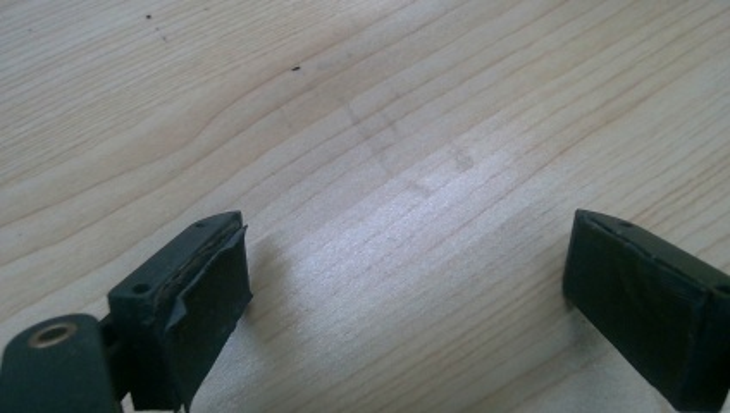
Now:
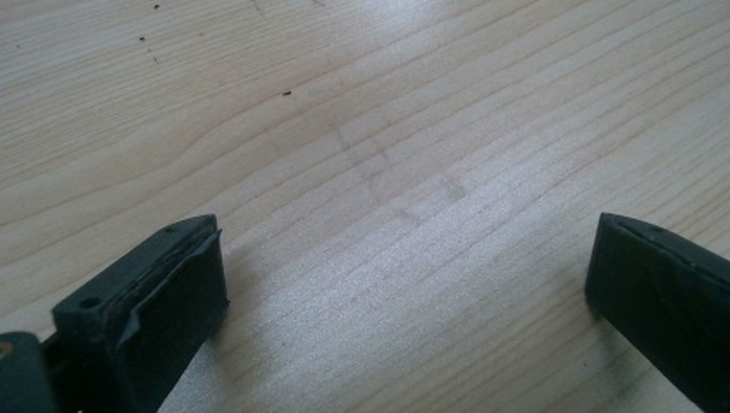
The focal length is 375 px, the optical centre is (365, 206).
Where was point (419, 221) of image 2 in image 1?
[428, 192]
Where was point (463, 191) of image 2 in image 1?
[471, 162]
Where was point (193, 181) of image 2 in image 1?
[212, 161]
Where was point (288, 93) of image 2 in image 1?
[297, 68]
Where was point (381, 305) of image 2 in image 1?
[394, 272]
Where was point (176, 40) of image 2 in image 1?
[182, 16]
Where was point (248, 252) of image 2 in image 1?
[269, 227]
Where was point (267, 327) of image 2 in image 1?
[291, 295]
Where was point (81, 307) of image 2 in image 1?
[134, 292]
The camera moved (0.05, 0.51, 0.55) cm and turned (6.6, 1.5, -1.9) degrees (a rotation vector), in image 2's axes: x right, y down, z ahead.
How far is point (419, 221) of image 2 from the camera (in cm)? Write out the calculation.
Match in image 1: (428, 192)
Lens distortion: small
With the camera's turn undone = (428, 192) rotated by (-6.6, -1.5, 1.9) degrees = (418, 237)
Shift in y = 237 - 221 = 16 px
Pixels from centre = 237 - 206 = 31 px
Depth = (focal length * move down - pixels from centre * move ahead) / shift = (375 * 0.51 - 31 * 0.55) / 16 = (191.25 - 17.05) / 16 = 174.2 / 16 = 10.9 cm
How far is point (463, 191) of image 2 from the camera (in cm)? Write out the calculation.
Match in image 1: (471, 162)
Lens distortion: small
With the camera's turn undone = (471, 162) rotated by (-6.6, -1.5, 1.9) degrees = (461, 209)
Shift in y = 209 - 191 = 18 px
Pixels from centre = 209 - 206 = 3 px
Depth = (focal length * move down - pixels from centre * move ahead) / shift = (375 * 0.51 - 3 * 0.55) / 18 = (191.25 - 1.65) / 18 = 189.6 / 18 = 10.5 cm
